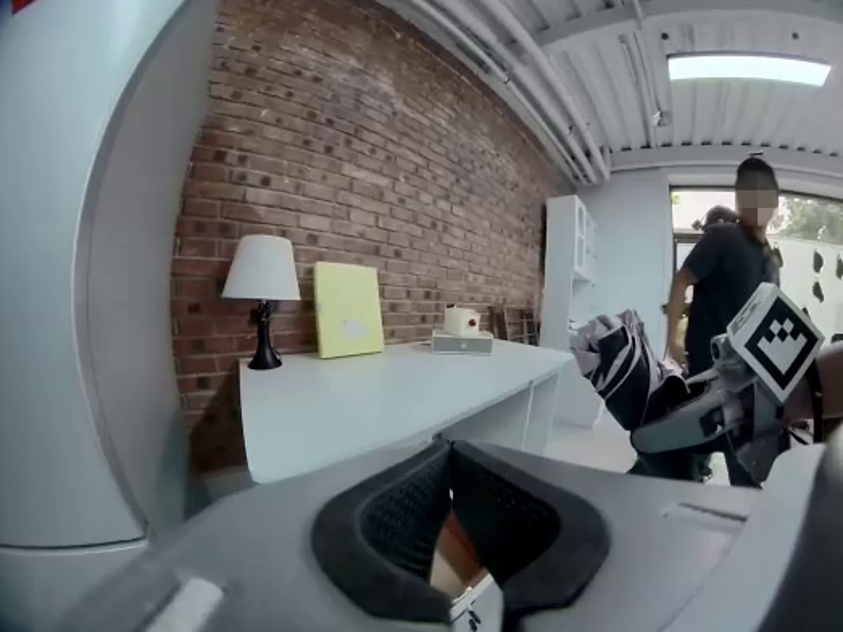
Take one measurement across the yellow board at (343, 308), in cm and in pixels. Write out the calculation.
True span ≈ 23.1 cm
Endpoints: (315, 311), (380, 305)
Span in the image = √((380 − 315)² + (311 − 305)²) = 65 px
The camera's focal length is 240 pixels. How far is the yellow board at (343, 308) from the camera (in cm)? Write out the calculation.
Distance from the camera = focal length × true span ÷ span in the image = 240 × 23.1 ÷ 65 = 85.3 cm
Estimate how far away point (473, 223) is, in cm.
135.3
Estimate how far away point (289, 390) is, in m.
0.482
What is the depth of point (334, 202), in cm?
79.3
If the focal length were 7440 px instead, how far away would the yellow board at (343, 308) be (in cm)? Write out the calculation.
Distance from the camera = focal length × true span ÷ span in the image = 7440 × 23.1 ÷ 65 = 2644.1 cm
